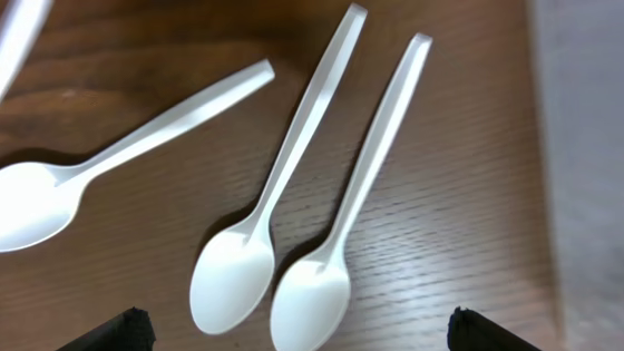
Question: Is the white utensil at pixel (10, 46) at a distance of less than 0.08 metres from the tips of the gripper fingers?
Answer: no

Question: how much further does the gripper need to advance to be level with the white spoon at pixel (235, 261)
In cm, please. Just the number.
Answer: 7.9

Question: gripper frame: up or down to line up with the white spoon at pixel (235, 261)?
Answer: down

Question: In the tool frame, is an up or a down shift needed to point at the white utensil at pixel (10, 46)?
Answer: up

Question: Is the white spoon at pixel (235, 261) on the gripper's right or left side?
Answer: left

